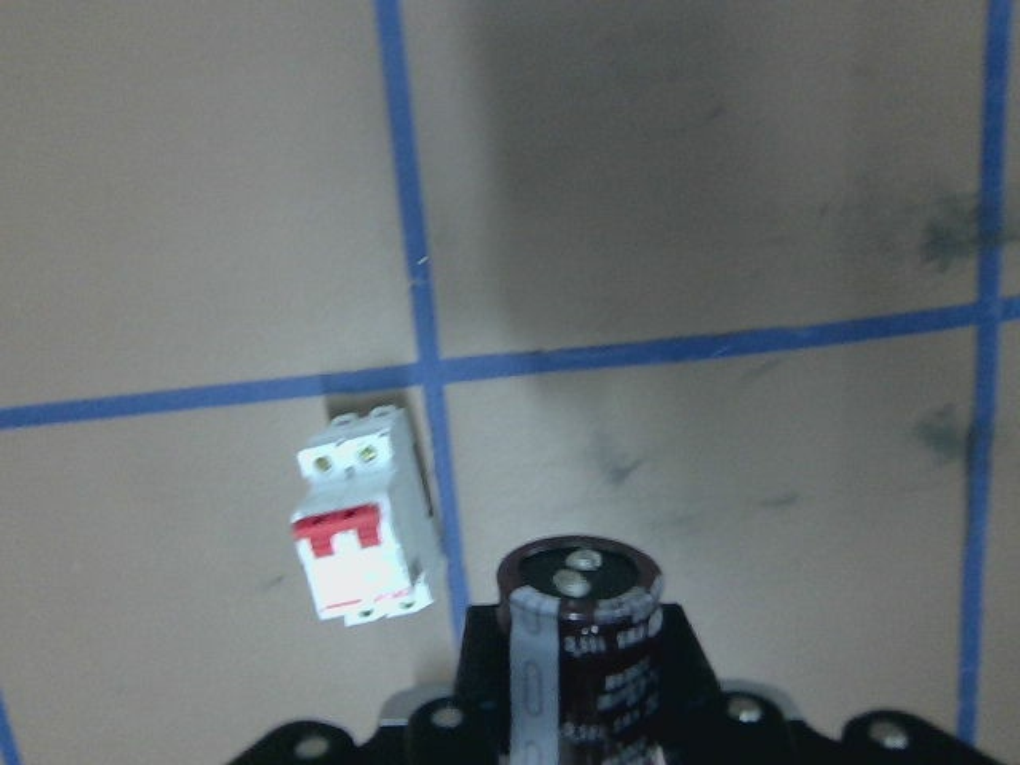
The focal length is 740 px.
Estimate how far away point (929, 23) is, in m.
0.287
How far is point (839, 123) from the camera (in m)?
0.295
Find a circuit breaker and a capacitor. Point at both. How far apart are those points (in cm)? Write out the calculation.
Circuit breaker: pixel (362, 526), depth ≈ 26.7 cm
Capacitor: pixel (579, 614), depth ≈ 12.3 cm
Gap in the image plane ≈ 6.8 cm
Depth gap = 26.7 - 12.3 = 14.4 cm
Distance = sqrt(gap in the image plane^2 + depth gap^2) = sqrt(6.8^2 + 14.4^2) = 15.9 cm
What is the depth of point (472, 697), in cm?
12.1
